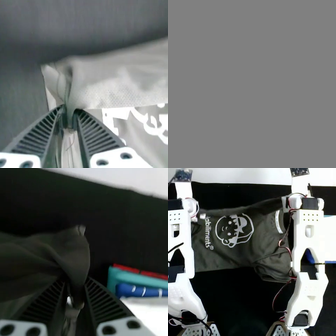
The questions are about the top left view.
For this image, determine the depth of the spot at (129, 38).
0.18 meters.

is the camera less than 0.03 meters away from the spot at (10, 157)
Write 1 for yes and 0 for no.
0

does the camera sit more than 0.28 meters from the spot at (115, 17)
Write 1 for yes and 0 for no.
0

Report the depth value at the spot at (69, 9).
0.19 meters.

Camera-to-spot at (129, 47) range?
0.18 meters.

Work out how far the spot at (44, 134) is from the camera's viewpoint.
0.09 meters.

Please tell me the depth of the spot at (98, 14) as seen from the camera.
0.19 meters.

I'm wondering how far the spot at (129, 38) is from the spot at (10, 157).
0.16 meters.

